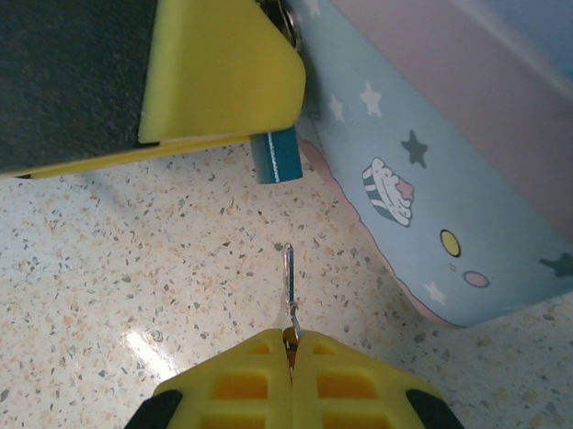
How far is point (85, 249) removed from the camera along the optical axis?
0.556 ft

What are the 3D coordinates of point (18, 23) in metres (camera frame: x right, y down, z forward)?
(-0.036, -0.026, 0.049)

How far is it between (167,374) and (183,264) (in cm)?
4.4

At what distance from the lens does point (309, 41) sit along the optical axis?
8.0 cm

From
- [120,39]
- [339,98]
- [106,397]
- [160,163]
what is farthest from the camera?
[160,163]

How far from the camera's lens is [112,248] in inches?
6.53

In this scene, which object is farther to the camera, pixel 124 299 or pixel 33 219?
pixel 33 219

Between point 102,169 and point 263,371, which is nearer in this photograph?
point 263,371

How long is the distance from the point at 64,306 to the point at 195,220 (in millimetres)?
72

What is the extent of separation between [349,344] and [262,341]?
0.06 metres

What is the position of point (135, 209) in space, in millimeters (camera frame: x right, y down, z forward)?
(-71, -2, 169)

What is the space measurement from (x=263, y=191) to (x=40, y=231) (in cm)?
11.6

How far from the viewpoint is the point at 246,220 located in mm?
155

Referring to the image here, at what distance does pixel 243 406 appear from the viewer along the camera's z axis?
0.06m

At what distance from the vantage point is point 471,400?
0.383 ft

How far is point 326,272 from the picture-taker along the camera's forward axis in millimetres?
140

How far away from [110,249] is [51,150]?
0.408 ft

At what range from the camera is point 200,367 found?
0.07 meters

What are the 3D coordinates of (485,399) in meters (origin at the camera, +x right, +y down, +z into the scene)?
(0.065, 0.061, 0.116)

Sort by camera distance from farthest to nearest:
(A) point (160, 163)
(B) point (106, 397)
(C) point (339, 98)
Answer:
(A) point (160, 163) > (B) point (106, 397) > (C) point (339, 98)

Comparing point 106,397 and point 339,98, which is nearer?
point 339,98

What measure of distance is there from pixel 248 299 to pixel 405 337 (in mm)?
61

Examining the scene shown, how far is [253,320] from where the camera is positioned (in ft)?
0.46
